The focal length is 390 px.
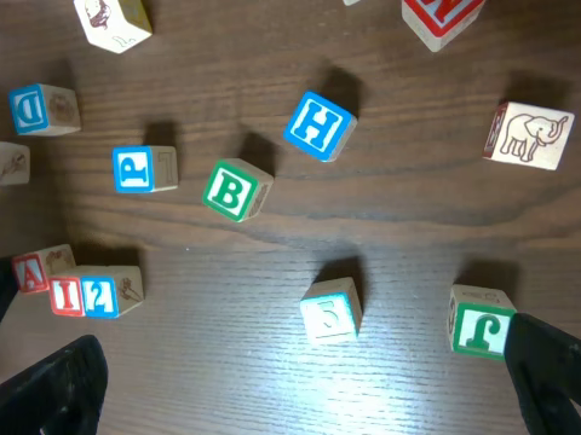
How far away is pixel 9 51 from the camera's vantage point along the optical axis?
1.005ft

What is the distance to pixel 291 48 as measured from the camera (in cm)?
24.6

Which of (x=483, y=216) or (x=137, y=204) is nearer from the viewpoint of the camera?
(x=483, y=216)

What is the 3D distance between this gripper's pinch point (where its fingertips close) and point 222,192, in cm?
16.1

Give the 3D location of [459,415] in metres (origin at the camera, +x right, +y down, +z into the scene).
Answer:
(0.110, 0.128, 0.252)

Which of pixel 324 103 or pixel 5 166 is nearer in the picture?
pixel 324 103

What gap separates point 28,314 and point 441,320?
0.34 meters

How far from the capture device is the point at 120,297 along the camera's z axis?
0.919ft

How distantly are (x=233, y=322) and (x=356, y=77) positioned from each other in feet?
0.62

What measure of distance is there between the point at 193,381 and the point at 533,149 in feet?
0.92

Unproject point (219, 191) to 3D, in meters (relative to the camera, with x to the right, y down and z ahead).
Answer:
(-0.043, -0.016, 0.242)

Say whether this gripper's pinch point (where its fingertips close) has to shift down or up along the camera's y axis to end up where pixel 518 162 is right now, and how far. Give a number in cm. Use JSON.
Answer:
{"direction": "up", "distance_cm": 6.2}

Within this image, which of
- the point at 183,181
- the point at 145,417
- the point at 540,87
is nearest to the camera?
the point at 540,87

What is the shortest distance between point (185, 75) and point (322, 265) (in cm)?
15.9

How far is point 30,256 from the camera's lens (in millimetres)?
293

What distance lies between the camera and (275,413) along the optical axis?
11.43 inches

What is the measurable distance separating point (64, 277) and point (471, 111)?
11.65 inches

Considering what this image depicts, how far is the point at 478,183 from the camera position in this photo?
0.23 metres

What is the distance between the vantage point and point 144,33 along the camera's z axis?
0.26 m

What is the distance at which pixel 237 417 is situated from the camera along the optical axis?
30.0cm

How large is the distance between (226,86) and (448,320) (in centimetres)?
20.8

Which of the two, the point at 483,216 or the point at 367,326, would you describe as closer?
the point at 483,216

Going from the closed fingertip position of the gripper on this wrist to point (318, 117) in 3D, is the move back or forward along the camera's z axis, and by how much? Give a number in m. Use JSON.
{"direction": "forward", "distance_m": 0.123}

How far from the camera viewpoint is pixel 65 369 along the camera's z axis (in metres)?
0.08

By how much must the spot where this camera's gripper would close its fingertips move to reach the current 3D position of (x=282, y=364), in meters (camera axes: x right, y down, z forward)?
(-0.006, 0.071, 0.187)

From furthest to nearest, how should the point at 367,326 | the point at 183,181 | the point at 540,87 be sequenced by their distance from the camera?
the point at 183,181, the point at 367,326, the point at 540,87

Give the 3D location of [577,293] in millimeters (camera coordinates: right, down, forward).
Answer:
(165, 43, 222)
